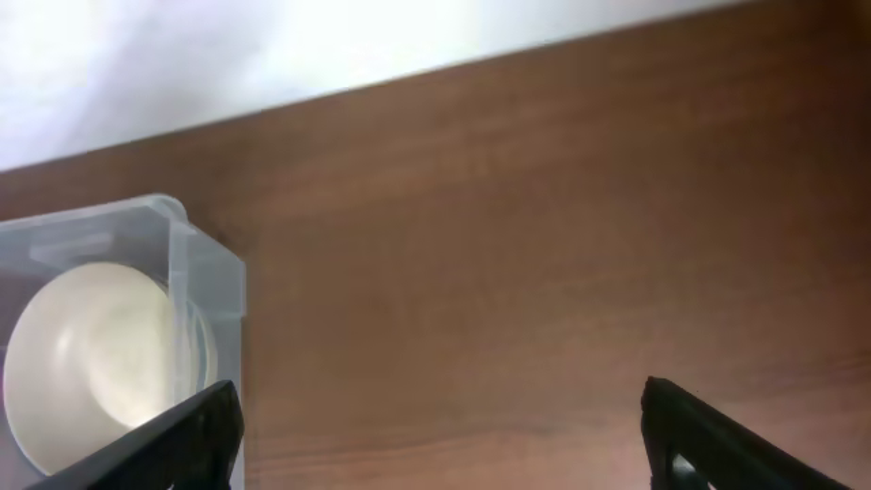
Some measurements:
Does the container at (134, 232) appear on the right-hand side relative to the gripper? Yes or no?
No
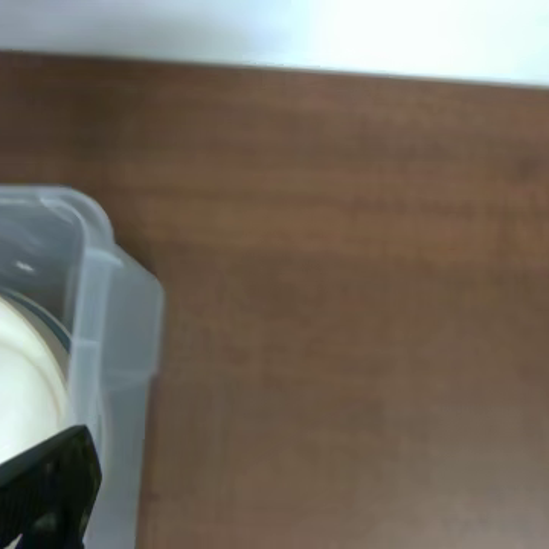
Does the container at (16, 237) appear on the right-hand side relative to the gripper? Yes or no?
No
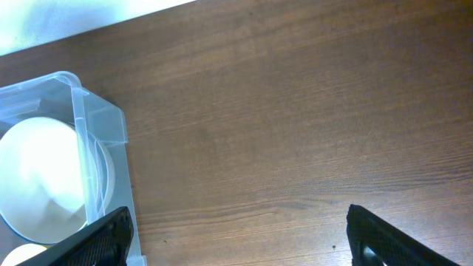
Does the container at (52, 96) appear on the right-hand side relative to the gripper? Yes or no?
No
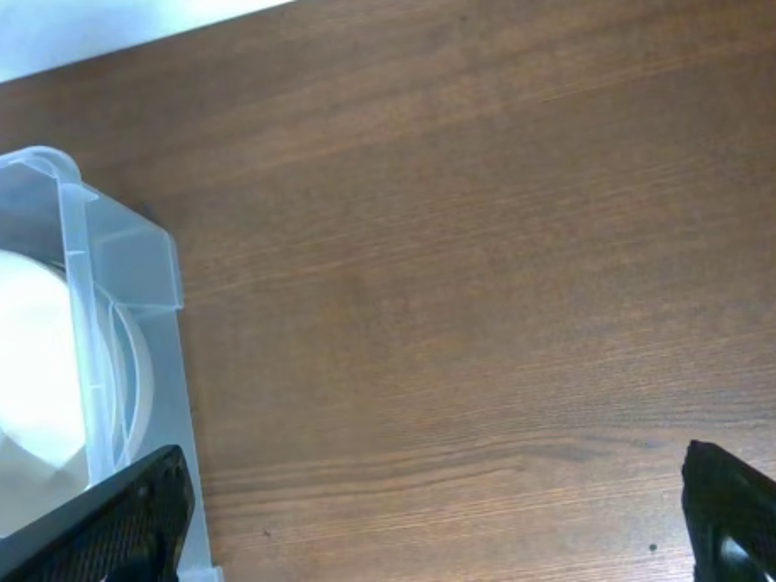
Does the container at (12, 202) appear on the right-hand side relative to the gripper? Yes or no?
No
